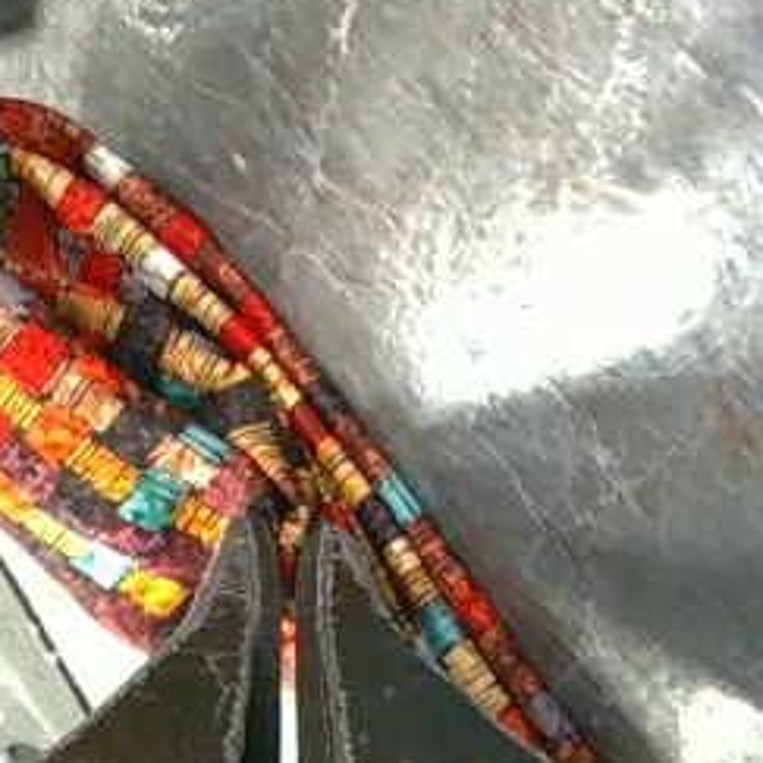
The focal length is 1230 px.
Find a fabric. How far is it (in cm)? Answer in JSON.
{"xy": [108, 387], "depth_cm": 14.5}
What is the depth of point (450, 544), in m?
0.14
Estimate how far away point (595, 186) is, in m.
0.10
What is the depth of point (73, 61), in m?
0.17
